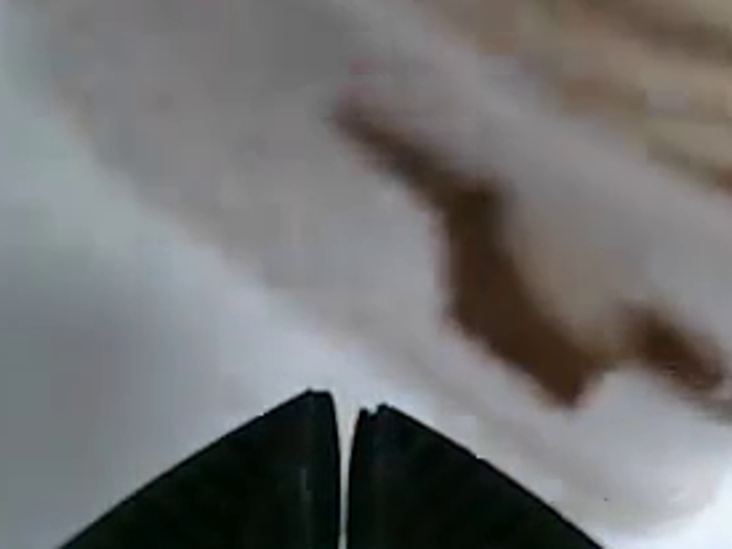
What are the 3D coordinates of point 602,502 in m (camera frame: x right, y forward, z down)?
(0.042, 0.210, 0.040)

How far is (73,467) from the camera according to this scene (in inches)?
8.70

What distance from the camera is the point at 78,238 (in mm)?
233

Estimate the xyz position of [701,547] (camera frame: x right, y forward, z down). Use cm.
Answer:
(5.9, 20.8, 4.8)

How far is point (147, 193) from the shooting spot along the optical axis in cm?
22.7

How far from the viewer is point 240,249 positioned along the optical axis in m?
0.211

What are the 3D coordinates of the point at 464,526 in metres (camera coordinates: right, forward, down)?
(0.010, 0.117, 0.025)

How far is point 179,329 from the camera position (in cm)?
22.6

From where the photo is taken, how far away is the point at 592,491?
0.208m

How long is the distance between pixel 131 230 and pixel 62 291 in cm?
1.7

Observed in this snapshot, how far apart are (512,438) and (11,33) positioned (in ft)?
0.426

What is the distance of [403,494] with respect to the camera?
12.5 centimetres

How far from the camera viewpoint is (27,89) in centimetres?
24.2

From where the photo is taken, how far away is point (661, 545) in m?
0.209

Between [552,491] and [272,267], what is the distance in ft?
0.208
